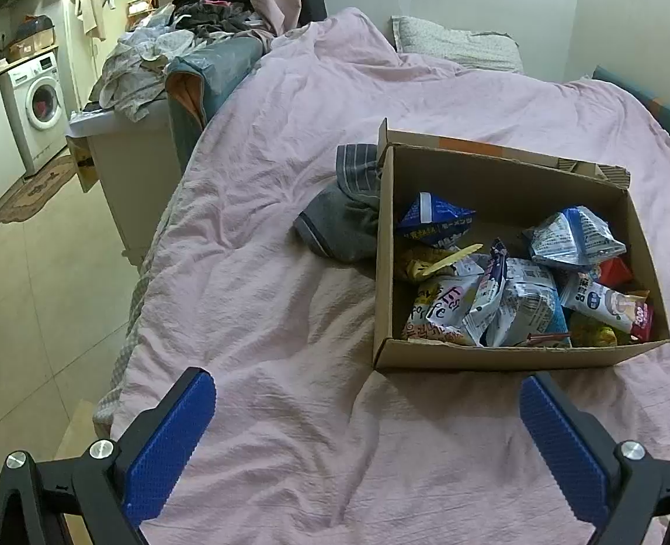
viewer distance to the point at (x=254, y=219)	46.0 centimetres
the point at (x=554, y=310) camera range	26.4 centimetres
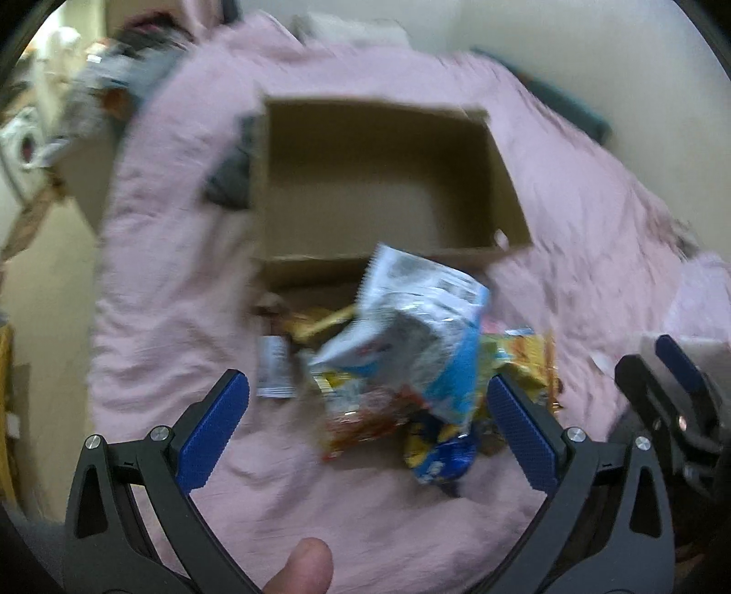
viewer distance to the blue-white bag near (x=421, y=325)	14.4 centimetres
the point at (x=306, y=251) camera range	30.7 centimetres
